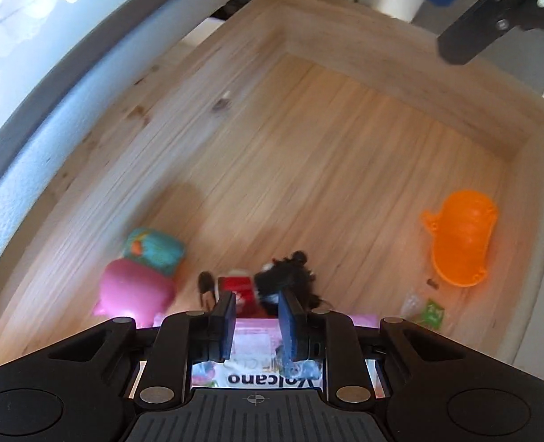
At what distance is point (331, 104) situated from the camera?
0.26 meters

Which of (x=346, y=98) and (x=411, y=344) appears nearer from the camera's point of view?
(x=411, y=344)

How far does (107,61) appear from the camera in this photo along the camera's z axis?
0.294 ft

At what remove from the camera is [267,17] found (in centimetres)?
23.7

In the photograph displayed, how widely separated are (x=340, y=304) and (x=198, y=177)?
130mm

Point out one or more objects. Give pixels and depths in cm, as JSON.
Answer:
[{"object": "open wooden drawer", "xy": [342, 137], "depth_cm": 24.4}]

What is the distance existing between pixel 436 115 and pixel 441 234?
0.335ft

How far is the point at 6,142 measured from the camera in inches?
3.02

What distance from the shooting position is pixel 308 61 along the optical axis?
27.4 centimetres

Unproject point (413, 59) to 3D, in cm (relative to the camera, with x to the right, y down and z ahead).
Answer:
(10.5, -11.8, 21.9)

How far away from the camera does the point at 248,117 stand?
0.26 m

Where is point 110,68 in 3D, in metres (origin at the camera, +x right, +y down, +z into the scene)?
(-0.049, -0.048, 0.091)

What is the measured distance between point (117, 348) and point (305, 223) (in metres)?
0.16

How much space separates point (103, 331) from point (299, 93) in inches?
9.11

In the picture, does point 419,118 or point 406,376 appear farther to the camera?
point 419,118

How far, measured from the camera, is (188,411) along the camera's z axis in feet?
0.19

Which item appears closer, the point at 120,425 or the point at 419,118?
the point at 120,425

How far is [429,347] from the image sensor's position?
84 millimetres
